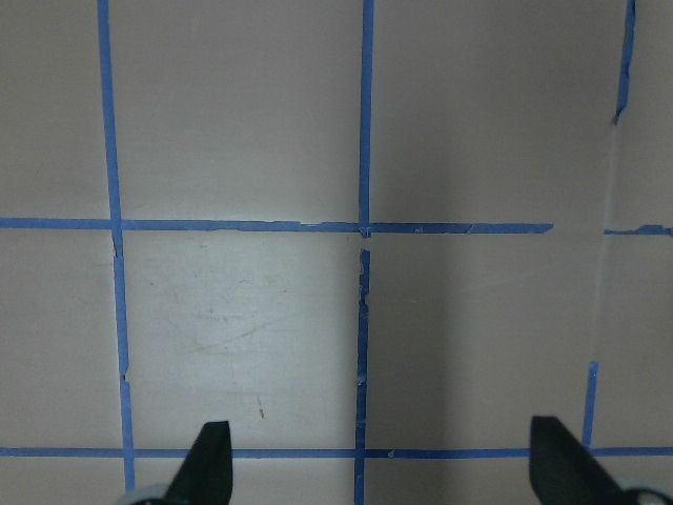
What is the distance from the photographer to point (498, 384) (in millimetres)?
508

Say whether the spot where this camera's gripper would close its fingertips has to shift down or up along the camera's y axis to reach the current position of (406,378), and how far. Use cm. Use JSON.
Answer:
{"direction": "down", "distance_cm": 7.0}

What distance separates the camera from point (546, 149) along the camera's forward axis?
471 mm

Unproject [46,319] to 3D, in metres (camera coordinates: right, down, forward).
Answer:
(-0.291, 0.064, 0.484)

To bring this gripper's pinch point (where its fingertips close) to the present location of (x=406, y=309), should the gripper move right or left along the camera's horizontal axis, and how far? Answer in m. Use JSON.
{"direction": "right", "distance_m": 0.055}

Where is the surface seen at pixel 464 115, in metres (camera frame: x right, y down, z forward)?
(0.119, -0.132, 0.464)

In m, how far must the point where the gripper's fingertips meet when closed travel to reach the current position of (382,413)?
0.368

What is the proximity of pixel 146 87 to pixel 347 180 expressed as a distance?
0.205m

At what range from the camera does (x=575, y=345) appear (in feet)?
1.653

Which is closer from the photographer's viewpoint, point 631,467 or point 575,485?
point 575,485

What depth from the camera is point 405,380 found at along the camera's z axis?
50.5 centimetres

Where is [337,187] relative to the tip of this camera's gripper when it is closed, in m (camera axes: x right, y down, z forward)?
(-0.015, -0.122, 0.311)

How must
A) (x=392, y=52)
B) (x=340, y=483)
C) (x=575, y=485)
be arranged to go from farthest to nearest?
(x=340, y=483), (x=392, y=52), (x=575, y=485)

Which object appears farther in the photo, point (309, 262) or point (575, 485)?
point (309, 262)

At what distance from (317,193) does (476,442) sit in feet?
1.024

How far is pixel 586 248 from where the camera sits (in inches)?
19.20

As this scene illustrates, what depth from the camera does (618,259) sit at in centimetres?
49.0

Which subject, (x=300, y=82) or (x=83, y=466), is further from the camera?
(x=83, y=466)

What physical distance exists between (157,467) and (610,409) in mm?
483

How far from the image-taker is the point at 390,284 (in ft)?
1.601

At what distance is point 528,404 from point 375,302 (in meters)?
0.197

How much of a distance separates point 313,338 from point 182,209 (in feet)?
0.594

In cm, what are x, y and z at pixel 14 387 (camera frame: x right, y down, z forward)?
(-33.1, 13.6, 49.5)

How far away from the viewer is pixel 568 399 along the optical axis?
513 millimetres

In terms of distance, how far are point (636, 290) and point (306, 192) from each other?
350 mm

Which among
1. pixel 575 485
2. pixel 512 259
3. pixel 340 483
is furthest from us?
pixel 340 483

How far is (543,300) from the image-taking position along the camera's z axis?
0.495 metres
